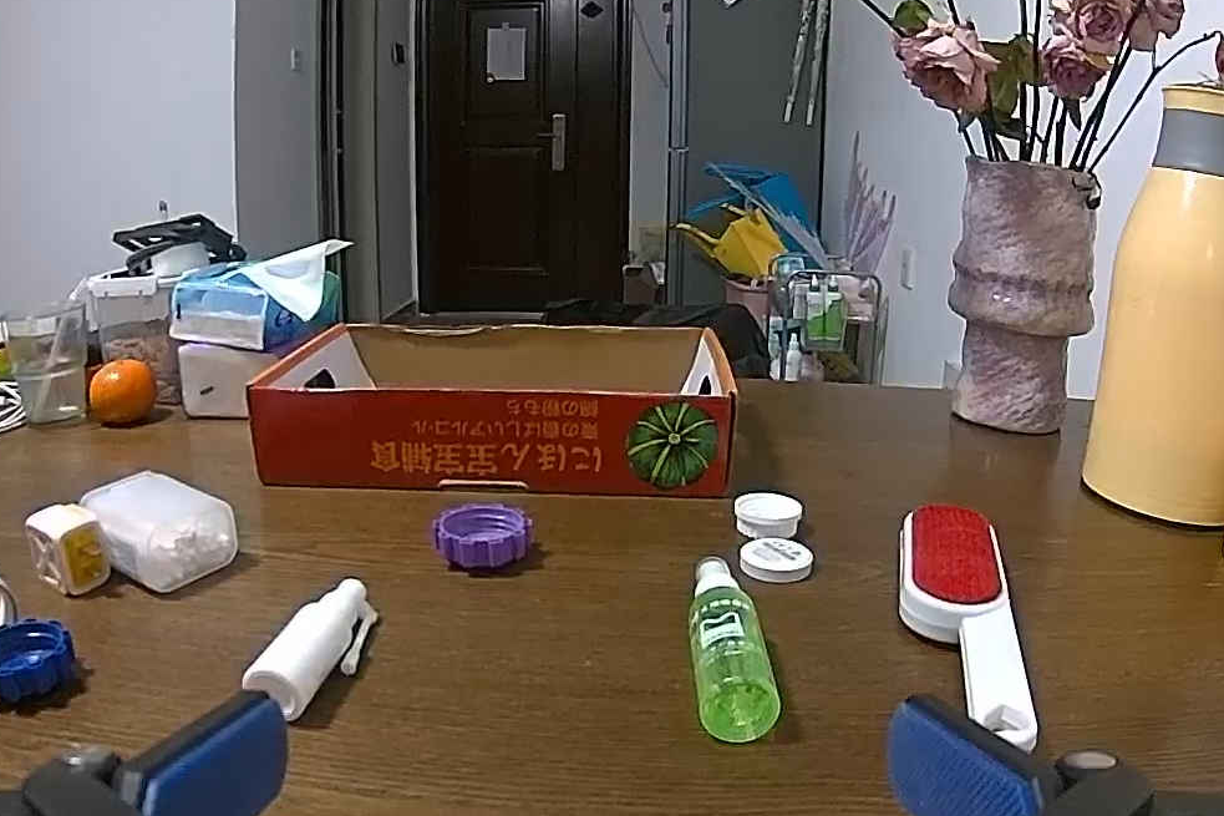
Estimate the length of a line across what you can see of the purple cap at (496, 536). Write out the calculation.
Physical span ≈ 5.3 cm
Opposite edges: (433, 536), (531, 536)
Span in pixels = 531 - 433 = 98 px
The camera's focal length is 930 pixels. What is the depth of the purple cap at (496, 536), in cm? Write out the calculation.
Distance from the camera = focal length * physical span / span in pixels = 930 * 5.3 / 98 = 50.3 cm
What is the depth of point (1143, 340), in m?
0.569
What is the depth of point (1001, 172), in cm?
70.3
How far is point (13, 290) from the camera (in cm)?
292.4
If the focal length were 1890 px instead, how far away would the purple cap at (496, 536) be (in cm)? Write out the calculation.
Distance from the camera = focal length * physical span / span in pixels = 1890 * 5.3 / 98 = 102.2 cm
